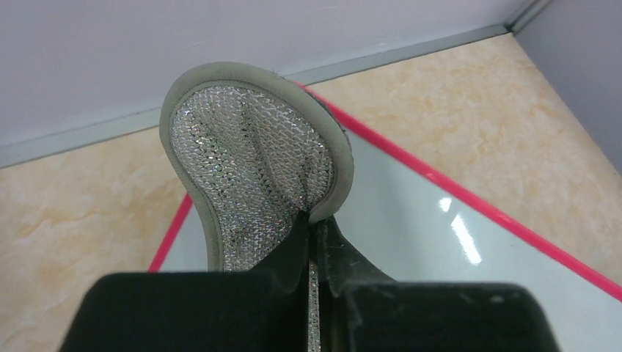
From the camera's point of view, which is nearer: the spot at pixel x=381, y=70 or the spot at pixel x=141, y=99?
The spot at pixel x=141, y=99.

Does the spot at pixel x=105, y=110 appear closer to the camera than the spot at pixel x=249, y=152 in this picture? Yes or no?
No.

Tell me how far into the scene the spot at pixel x=345, y=173 sits, measured from the camera.
11.8 cm.

How distant is the spot at pixel x=141, y=99 from the spot at pixel x=147, y=212?
13.5 cm.

Can you tell how far the spot at pixel x=122, y=262 is from the camera?
29.6 cm.

i need the depth for the spot at pixel x=147, y=212
31.7 cm.

